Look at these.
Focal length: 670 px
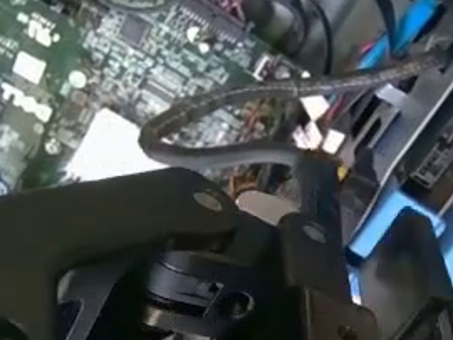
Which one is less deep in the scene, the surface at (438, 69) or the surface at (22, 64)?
the surface at (438, 69)

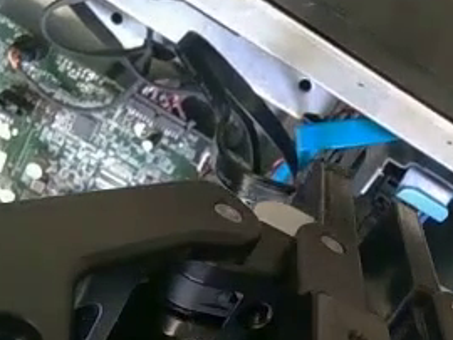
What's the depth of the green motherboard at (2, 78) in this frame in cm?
~36.2 centimetres

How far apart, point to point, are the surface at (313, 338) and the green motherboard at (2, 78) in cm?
~30.7 centimetres

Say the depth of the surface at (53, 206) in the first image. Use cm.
~9.6 centimetres

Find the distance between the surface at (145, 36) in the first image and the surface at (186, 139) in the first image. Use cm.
~5.6 centimetres

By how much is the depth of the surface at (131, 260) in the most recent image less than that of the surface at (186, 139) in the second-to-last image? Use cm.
26.3 centimetres

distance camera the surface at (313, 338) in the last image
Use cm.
~8.8 centimetres

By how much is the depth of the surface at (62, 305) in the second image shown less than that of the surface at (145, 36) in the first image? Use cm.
26.4 centimetres

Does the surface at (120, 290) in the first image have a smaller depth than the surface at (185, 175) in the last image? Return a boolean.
true

